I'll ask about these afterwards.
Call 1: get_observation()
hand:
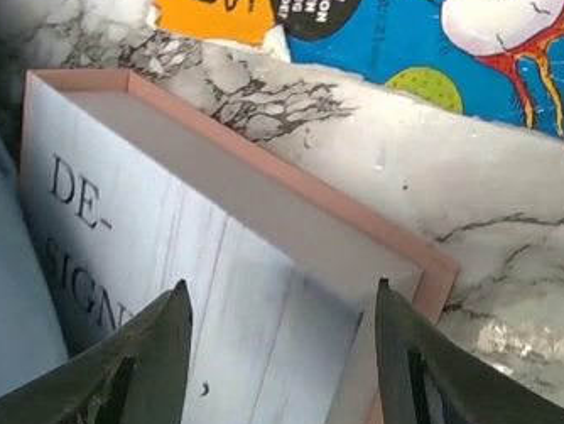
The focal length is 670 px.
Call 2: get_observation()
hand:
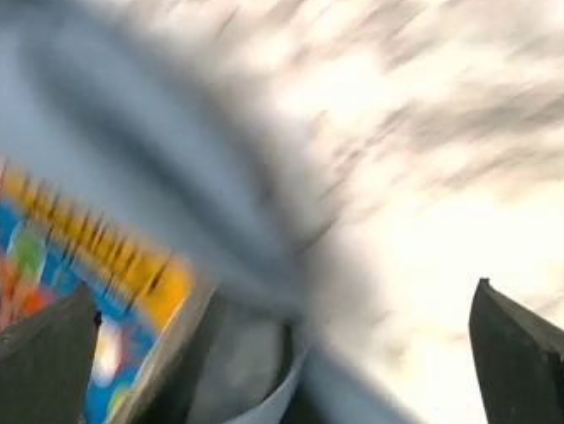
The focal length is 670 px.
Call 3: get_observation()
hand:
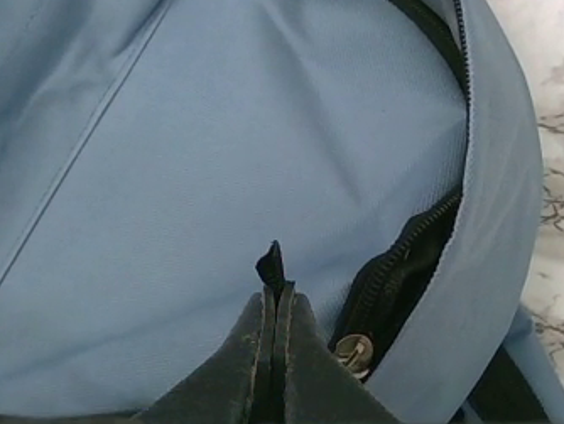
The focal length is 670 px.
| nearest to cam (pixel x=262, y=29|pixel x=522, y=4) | pixel x=262, y=29 |
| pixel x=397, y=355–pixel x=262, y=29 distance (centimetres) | 13.1 |
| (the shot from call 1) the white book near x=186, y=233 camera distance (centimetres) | 18.4 |
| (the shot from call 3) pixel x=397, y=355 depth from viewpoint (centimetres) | 19.1 |
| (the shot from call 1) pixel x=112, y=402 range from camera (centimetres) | 9.2 |
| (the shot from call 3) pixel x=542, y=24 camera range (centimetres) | 28.4 |
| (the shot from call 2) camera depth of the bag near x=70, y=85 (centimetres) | 25.9 |
